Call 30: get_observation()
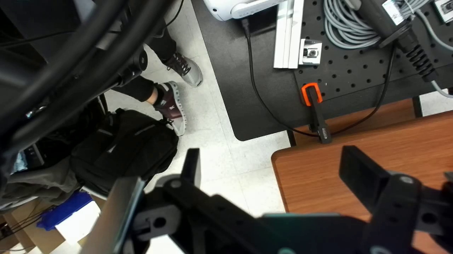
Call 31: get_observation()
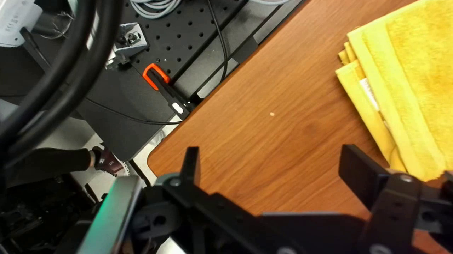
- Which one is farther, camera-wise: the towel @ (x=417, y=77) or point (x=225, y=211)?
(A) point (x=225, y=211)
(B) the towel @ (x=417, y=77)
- (B)
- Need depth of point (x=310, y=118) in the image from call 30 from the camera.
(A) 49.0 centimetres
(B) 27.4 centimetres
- (A)
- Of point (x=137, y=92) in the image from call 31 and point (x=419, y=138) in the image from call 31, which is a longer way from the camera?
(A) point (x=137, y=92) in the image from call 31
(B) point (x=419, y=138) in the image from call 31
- (A)
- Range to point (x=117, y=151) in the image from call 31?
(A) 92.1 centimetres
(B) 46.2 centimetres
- (B)
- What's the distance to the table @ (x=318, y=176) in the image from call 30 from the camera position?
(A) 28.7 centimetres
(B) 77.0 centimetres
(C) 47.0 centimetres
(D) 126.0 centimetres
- (C)
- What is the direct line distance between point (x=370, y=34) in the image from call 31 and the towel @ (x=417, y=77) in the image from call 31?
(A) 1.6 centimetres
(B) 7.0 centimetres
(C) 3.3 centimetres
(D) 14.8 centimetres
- (B)
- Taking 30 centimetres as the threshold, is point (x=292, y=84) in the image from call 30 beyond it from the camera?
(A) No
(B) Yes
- (B)
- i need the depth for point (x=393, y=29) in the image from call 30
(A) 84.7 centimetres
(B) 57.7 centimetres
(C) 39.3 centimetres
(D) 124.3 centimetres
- (C)
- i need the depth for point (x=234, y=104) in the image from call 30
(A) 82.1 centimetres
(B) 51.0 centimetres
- (B)
